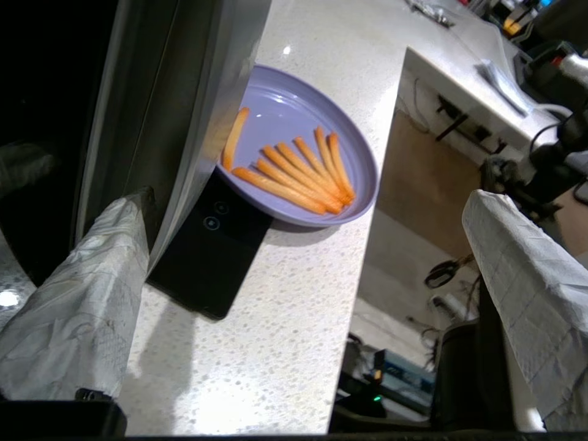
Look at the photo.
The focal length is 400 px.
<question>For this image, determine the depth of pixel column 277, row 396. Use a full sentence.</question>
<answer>In camera coordinates, pixel column 277, row 396 has a depth of 27.6 cm.</answer>
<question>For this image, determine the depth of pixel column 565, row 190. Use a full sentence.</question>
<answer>In camera coordinates, pixel column 565, row 190 has a depth of 63.9 cm.</answer>
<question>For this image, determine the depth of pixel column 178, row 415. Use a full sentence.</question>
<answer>In camera coordinates, pixel column 178, row 415 has a depth of 23.5 cm.</answer>
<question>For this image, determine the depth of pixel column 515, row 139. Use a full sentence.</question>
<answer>In camera coordinates, pixel column 515, row 139 has a depth of 78.7 cm.</answer>
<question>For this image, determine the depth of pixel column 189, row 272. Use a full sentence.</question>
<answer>In camera coordinates, pixel column 189, row 272 has a depth of 28.6 cm.</answer>
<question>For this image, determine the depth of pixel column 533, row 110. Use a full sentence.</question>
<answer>In camera coordinates, pixel column 533, row 110 has a depth of 84.4 cm.</answer>
